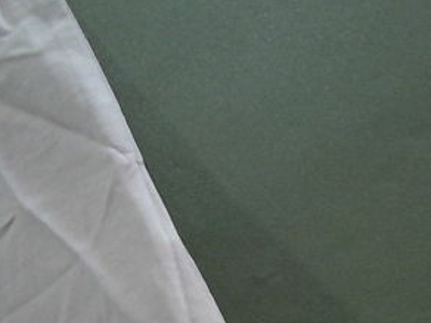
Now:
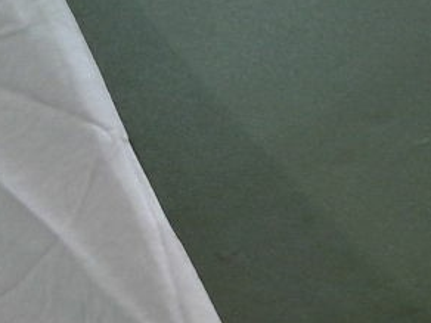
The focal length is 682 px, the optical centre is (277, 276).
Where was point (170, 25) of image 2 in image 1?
[196, 37]
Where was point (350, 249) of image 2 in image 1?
[393, 270]
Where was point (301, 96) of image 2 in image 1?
[337, 109]
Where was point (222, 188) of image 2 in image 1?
[255, 207]
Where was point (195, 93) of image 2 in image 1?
[224, 108]
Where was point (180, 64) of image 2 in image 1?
[208, 77]
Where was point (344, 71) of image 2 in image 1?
[381, 82]
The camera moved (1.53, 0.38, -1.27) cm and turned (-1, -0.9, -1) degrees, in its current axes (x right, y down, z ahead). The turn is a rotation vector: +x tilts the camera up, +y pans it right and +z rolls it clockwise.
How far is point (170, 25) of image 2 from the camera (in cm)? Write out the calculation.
Match in image 1: (196, 37)
Lens distortion: small
Corrected for the turn = (196, 37) rotated by (1, 0.9, 1) degrees = (211, 23)
Shift in x = 211 - 170 = 41 px
Pixels from centre = 211 - 277 = -66 px
Depth = (focal length × move right - pixels from centre × move ahead) / shift = (682 × 1.53 - (-66) × (-1.27)) / 41 = (1043.46 - 83.82) / 41 = 959.64 / 41 = 23.4 cm
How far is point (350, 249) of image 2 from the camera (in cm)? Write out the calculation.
Match in image 1: (393, 270)
Lens distortion: small
Corrected for the turn = (393, 270) rotated by (1, 0.9, 1) degrees = (404, 260)
Shift in x = 404 - 350 = 54 px
Pixels from centre = 404 - 277 = 127 px
Depth = (focal length × move right - pixels from centre × move ahead) / shift = (682 × 1.53 - 127 × (-1.27)) / 54 = (1043.46 - (-161.29)) / 54 = 1204.75 / 54 = 22.3 cm
